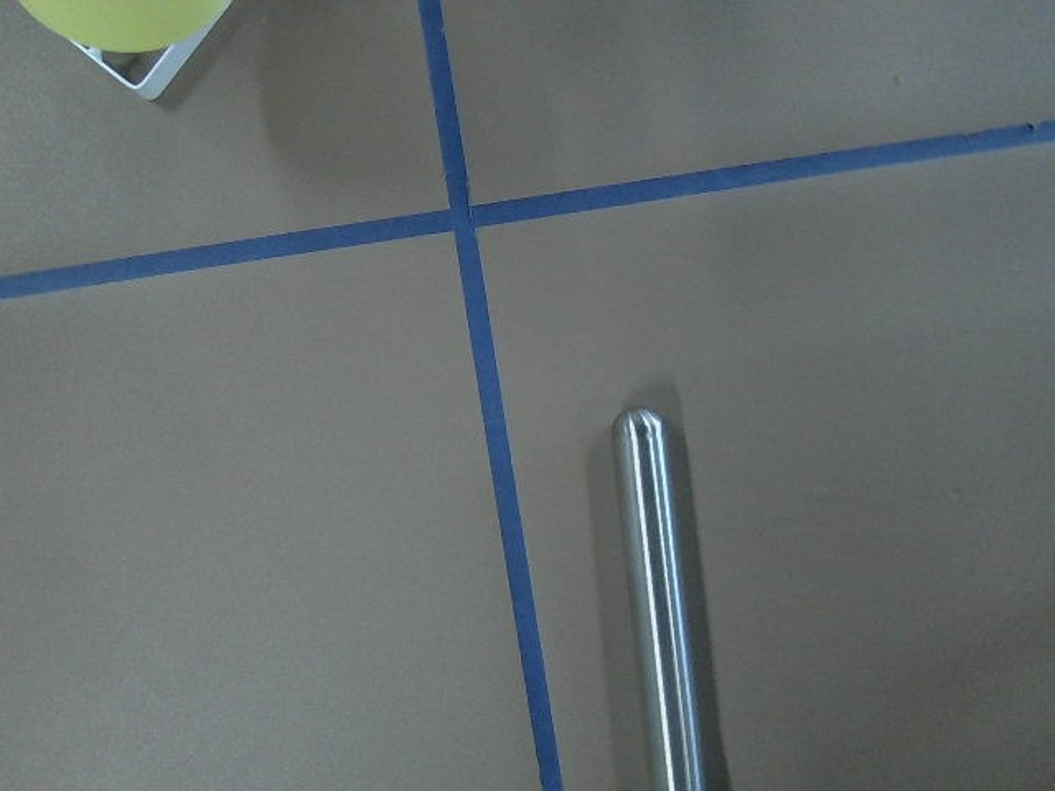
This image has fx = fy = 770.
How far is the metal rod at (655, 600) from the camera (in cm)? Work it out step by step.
Real size: about 2.3 cm
Edges: (632, 603), (683, 598)
Size in the image = sqrt((683 - 632)^2 + (603 - 598)^2) = 51 px
Distance = focal length * real size / size in the image = 770 * 2.3 / 51 = 34.7 cm
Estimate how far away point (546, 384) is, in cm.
34.8
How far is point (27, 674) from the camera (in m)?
0.346
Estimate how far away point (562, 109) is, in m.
0.345
